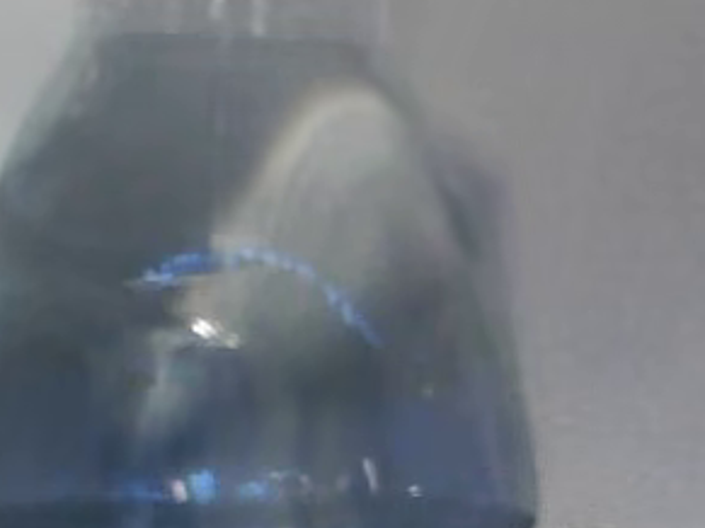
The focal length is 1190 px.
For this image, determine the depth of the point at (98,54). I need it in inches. Roughly 5.2 in from the viewpoint.
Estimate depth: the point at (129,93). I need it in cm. About 12.9 cm.
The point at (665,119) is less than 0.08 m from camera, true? no
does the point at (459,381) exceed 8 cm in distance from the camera yes
